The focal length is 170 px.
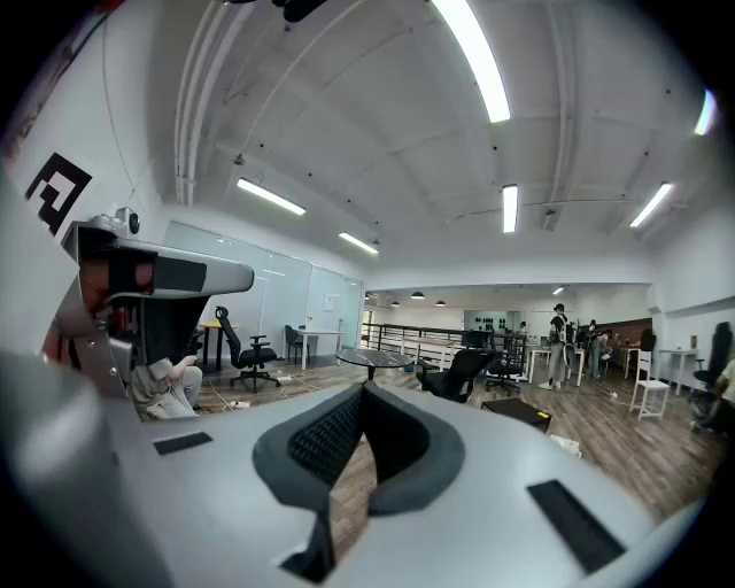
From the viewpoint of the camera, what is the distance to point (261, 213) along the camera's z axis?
3127mm

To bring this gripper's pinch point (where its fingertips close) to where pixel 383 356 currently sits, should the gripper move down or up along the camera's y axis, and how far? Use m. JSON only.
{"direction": "down", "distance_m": 0.547}

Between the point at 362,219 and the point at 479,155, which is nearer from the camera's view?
the point at 479,155

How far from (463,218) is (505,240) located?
112.7cm

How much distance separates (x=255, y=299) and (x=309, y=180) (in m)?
2.55

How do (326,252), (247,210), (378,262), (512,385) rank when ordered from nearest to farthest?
(512,385), (247,210), (326,252), (378,262)

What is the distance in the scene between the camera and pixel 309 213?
3727mm

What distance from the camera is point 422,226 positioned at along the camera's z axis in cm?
419.5

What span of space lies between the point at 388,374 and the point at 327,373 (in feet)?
3.85

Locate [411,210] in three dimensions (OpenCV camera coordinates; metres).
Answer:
(0.999, -1.981, 3.658)

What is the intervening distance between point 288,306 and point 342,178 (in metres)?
2.89

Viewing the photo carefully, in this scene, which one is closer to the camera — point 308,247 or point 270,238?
point 270,238

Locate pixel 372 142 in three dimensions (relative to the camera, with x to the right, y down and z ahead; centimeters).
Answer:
(7.2, -235.0, 212.3)

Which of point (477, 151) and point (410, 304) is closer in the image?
point (477, 151)

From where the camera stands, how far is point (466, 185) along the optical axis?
2.59m

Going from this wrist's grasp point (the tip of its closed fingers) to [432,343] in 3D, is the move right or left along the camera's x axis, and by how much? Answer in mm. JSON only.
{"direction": "right", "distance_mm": 1226}

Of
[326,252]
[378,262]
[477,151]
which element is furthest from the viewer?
[378,262]

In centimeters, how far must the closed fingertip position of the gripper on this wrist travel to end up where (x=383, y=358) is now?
159.8

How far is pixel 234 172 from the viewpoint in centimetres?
232.8

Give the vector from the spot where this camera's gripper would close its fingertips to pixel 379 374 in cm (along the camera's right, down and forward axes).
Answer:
(23.3, 146.1, 310.4)

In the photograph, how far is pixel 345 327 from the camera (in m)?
5.07

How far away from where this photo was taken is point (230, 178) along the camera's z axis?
238.4 centimetres

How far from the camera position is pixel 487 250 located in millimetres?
3546

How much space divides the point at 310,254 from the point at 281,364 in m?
2.62

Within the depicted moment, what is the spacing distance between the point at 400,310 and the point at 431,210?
135.39 inches

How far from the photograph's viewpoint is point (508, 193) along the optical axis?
1612 millimetres

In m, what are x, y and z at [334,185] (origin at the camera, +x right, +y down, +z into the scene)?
(-0.663, -2.241, 3.088)
